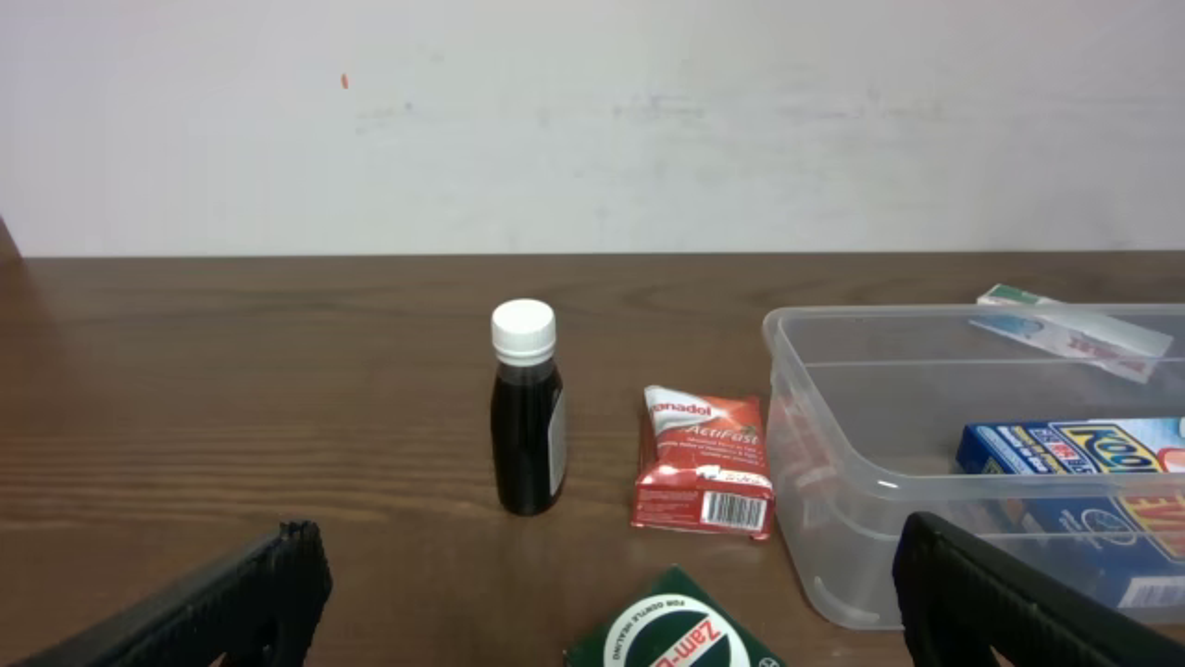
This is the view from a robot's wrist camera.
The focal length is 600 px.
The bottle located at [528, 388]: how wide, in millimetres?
35 millimetres
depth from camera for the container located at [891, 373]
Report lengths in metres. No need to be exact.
0.31 metres
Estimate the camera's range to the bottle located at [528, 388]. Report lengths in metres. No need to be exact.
0.28 metres
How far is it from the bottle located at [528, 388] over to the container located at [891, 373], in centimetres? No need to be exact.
19 centimetres
